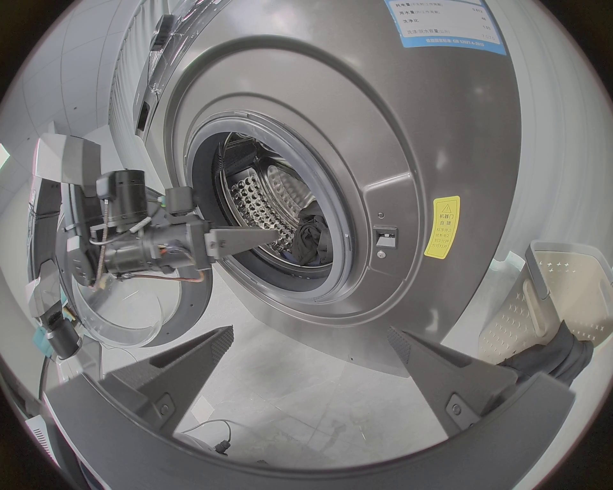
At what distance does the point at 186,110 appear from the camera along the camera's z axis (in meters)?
0.157

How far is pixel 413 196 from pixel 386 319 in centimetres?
17.4

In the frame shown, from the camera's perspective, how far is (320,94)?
9.4cm

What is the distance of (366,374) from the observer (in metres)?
0.359

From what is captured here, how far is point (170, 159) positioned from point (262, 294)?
0.362 meters

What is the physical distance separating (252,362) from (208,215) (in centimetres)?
49.3

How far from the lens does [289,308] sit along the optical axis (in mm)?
362

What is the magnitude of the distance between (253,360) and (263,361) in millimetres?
38

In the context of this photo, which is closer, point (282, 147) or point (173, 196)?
point (282, 147)

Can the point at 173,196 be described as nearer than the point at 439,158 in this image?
No

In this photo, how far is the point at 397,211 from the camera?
0.398 feet

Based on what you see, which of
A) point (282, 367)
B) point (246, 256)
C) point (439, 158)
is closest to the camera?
point (439, 158)

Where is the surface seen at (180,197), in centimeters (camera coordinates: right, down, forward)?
(-14.4, -5.4, 15.7)

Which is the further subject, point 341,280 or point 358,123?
point 341,280

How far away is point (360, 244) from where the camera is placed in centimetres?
16.4

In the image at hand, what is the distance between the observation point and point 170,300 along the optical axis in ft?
1.016

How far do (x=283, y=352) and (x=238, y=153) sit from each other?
0.627 m

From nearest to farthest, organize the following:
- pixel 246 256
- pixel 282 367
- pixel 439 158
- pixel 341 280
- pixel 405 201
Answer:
pixel 439 158
pixel 405 201
pixel 341 280
pixel 246 256
pixel 282 367

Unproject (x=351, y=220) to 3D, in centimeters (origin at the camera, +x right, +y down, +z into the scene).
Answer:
(4.1, -2.3, 15.2)

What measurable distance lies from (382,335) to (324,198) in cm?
23.8

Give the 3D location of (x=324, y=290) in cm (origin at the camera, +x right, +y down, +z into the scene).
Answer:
(2.6, 6.7, 23.8)

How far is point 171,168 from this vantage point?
0.851 feet

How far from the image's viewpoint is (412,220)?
0.386 feet
